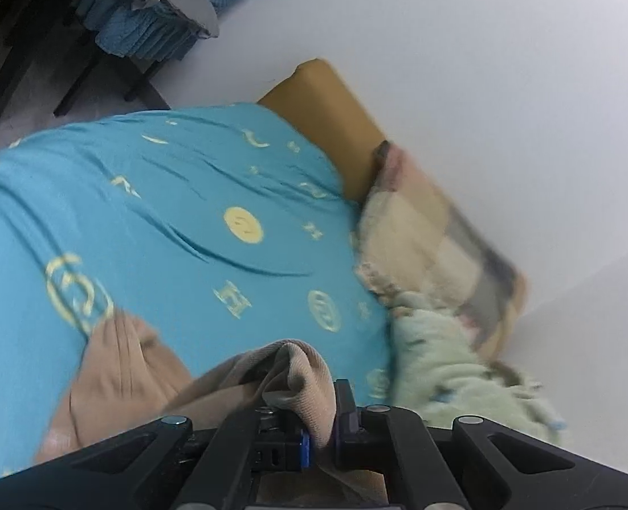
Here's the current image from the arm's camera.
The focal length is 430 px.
For this photo, is the tan garment at (x=119, y=382) or point (x=90, y=5) closer to the camera? Answer in JSON. -> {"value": "tan garment at (x=119, y=382)"}
For this photo, is point (x=580, y=55) or point (x=83, y=467) closer to the camera? Answer in JSON. -> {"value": "point (x=83, y=467)"}
For this photo, is point (x=136, y=276) or point (x=225, y=493) closer to the camera? Answer in JSON. -> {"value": "point (x=225, y=493)"}
For this photo, is point (x=528, y=8) or point (x=147, y=23) closer to the camera? Answer in JSON. -> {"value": "point (x=147, y=23)"}
What is the Euclidean distance between point (x=136, y=276) and the tan garment at (x=119, y=382), in cm? Answer in JSON. -> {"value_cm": 13.0}
